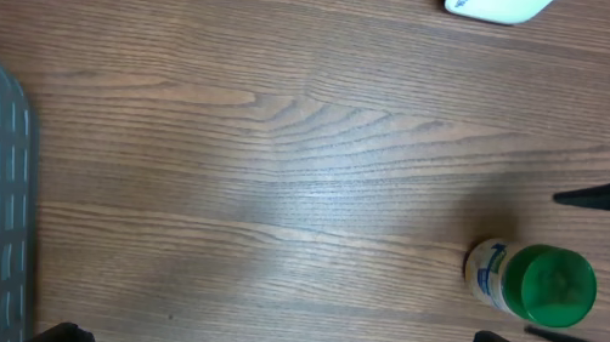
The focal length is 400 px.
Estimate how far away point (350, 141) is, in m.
0.380
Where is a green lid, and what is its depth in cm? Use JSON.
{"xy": [549, 281], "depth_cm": 29.4}
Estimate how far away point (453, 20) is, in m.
0.385
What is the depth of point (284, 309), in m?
0.379
